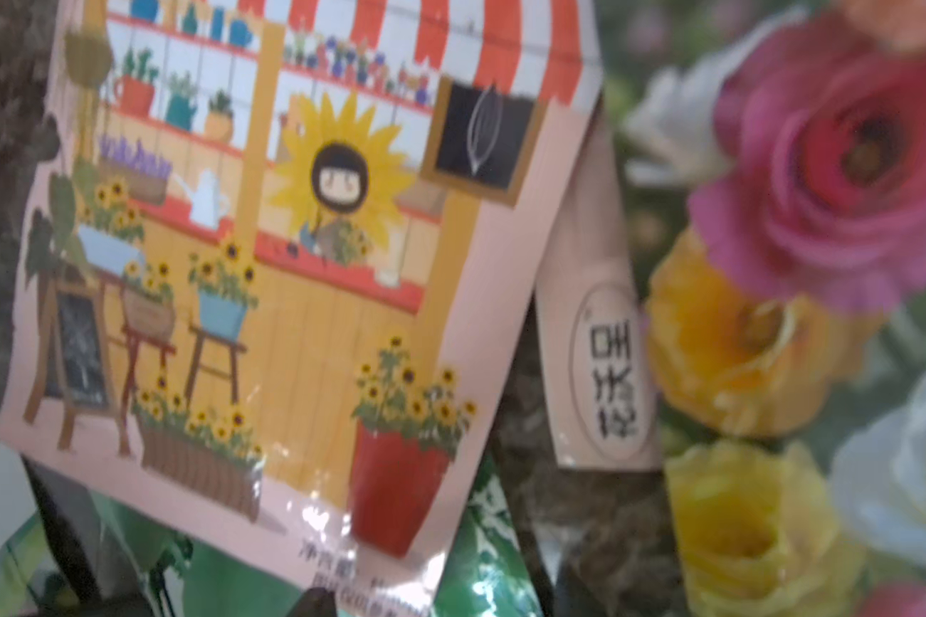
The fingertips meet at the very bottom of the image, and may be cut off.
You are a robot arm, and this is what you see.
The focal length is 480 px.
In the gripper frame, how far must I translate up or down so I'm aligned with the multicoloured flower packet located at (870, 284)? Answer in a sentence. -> Shift 0.066 meters up to line up.
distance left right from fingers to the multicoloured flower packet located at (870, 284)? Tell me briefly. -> Maybe 0.056 meters right.
